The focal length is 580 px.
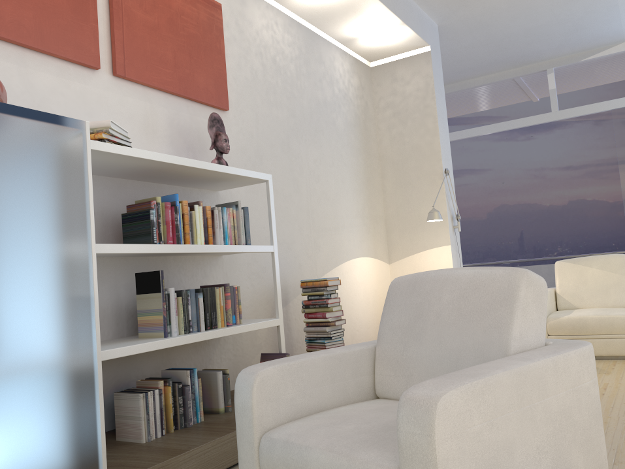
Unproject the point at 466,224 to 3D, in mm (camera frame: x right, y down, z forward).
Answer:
(3418, -225, 12823)

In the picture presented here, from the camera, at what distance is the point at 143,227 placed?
9.55 ft

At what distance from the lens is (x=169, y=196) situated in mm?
3109

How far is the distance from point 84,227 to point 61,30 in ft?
4.44

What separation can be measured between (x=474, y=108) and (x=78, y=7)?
782 cm

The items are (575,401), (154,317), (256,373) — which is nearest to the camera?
(575,401)

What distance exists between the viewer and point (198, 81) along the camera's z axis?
12.8 feet

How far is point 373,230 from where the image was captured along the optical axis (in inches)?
241

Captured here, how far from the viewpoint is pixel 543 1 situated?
6.12m

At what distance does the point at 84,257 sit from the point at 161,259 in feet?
4.14

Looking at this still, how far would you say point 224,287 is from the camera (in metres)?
3.34

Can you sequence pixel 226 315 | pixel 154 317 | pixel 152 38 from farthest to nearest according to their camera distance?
pixel 152 38
pixel 226 315
pixel 154 317

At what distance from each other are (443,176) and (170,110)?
331cm

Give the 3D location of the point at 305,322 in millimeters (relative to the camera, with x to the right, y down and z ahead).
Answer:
(-49, 660, 4360)

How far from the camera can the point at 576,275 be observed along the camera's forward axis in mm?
5433

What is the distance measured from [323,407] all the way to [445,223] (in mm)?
4199

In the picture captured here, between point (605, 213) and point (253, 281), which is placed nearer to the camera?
point (253, 281)

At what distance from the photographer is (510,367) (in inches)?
63.0

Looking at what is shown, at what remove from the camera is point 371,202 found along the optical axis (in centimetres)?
614

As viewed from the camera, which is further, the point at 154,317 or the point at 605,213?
the point at 605,213

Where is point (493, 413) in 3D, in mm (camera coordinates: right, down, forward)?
(469, 465, 1505)

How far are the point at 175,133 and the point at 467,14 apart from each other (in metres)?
4.04

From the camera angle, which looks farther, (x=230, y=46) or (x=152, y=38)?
(x=230, y=46)
